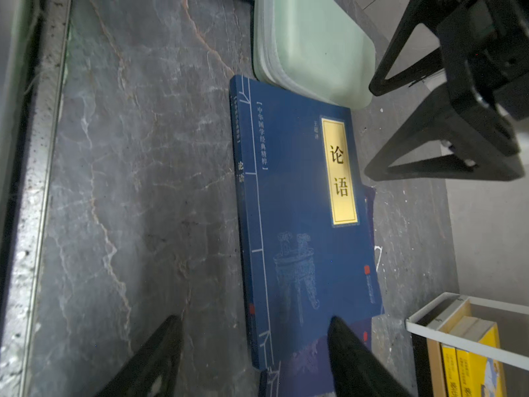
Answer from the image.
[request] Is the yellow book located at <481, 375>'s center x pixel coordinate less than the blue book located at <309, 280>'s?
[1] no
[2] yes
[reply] 1
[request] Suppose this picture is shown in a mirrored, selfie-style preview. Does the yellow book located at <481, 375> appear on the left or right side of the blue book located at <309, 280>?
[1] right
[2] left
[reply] 2
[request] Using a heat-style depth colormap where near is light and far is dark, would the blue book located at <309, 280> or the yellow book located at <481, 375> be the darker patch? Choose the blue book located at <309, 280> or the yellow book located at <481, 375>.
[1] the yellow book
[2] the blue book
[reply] 1
